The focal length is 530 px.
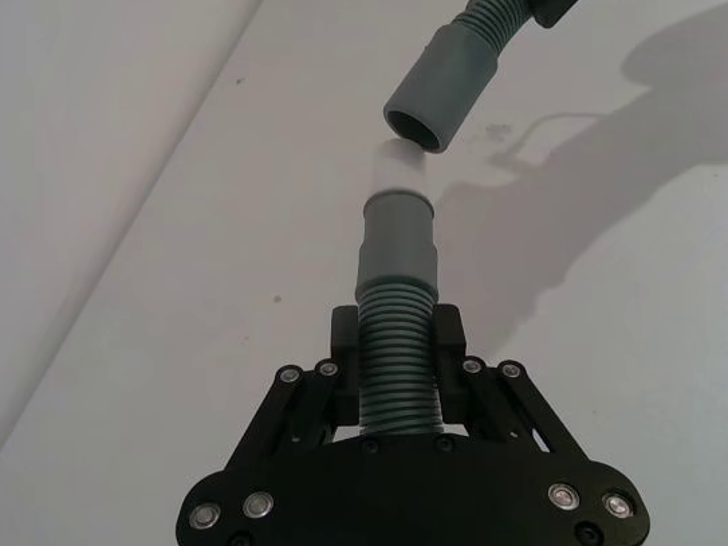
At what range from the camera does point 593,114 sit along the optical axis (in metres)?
0.357

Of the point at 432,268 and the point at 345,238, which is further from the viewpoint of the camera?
the point at 345,238

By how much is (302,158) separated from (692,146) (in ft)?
0.895

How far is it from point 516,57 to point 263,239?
9.65 inches

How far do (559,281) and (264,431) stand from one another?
0.695ft

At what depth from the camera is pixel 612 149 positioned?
338 millimetres

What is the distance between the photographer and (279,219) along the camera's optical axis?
37.5cm

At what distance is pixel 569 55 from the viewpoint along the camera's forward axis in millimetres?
395

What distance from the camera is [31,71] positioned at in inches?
13.68

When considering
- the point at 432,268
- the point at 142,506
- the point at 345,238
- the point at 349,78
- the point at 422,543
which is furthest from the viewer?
the point at 349,78

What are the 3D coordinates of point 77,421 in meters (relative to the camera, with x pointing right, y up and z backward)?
(-0.159, -0.082, -0.295)

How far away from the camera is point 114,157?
42.2cm

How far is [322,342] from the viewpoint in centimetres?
29.7

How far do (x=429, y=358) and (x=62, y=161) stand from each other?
0.340 metres

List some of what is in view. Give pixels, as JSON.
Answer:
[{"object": "pale spigot", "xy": [404, 171]}]

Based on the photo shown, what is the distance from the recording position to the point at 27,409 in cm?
30.8

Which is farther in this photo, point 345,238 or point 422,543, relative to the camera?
point 345,238

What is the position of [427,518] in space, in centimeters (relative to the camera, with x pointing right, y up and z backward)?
(1.1, -4.5, -9.6)
